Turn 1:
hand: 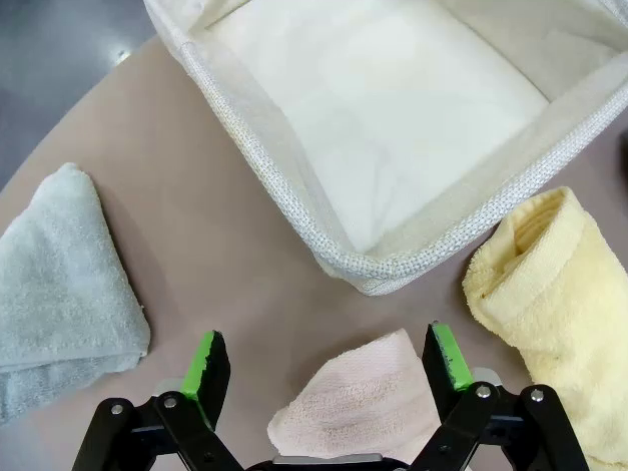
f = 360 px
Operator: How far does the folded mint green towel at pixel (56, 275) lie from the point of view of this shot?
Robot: approximately 20.2 cm
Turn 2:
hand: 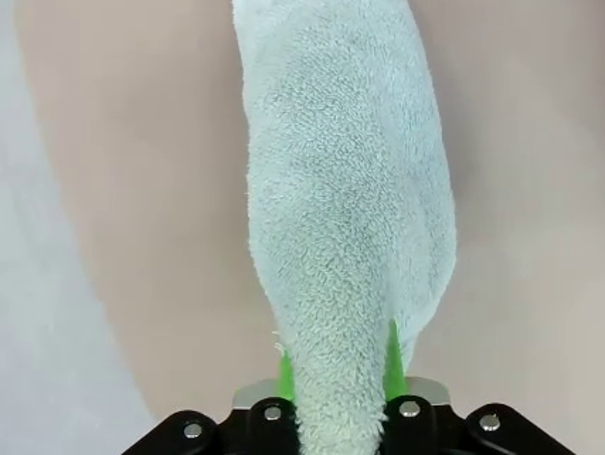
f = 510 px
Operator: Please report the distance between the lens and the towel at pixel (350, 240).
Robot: approximately 14.0 cm
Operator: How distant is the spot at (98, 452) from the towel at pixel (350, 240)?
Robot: approximately 35.5 cm
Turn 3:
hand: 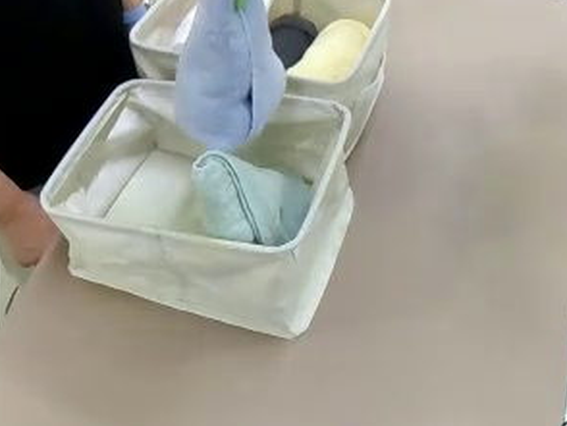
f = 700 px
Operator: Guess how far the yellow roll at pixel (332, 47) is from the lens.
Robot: approximately 87.3 cm
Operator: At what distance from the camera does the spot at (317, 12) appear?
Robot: approximately 94.9 cm
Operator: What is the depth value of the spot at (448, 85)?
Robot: approximately 96.3 cm
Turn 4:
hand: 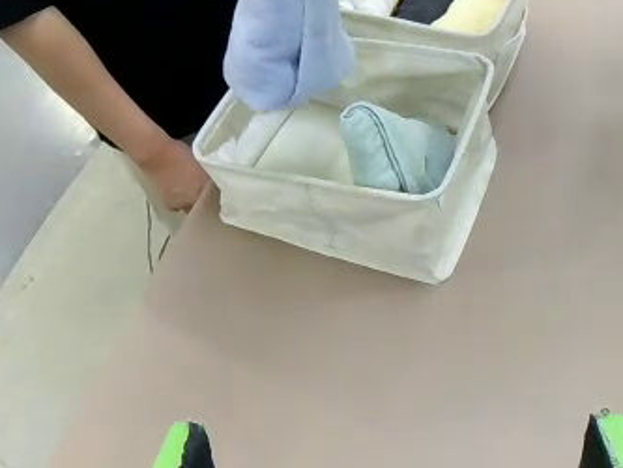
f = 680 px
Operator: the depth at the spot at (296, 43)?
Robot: approximately 52.8 cm
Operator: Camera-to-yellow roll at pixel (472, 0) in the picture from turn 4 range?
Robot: approximately 82.4 cm
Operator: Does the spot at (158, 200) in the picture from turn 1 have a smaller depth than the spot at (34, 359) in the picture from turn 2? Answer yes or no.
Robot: yes
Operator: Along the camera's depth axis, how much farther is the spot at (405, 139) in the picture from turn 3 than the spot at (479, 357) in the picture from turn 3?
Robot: approximately 20.2 cm
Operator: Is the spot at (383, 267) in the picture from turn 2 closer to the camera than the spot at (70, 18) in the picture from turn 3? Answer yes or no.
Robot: yes
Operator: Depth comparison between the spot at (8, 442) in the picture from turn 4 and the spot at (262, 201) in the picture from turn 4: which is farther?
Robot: the spot at (8, 442) in the picture from turn 4
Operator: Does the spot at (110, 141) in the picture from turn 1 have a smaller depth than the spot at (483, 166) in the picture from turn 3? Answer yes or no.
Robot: yes
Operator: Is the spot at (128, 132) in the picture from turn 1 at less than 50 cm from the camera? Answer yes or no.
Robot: yes
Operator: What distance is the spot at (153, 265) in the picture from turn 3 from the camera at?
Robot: approximately 67.8 cm
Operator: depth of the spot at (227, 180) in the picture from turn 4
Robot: approximately 70.4 cm
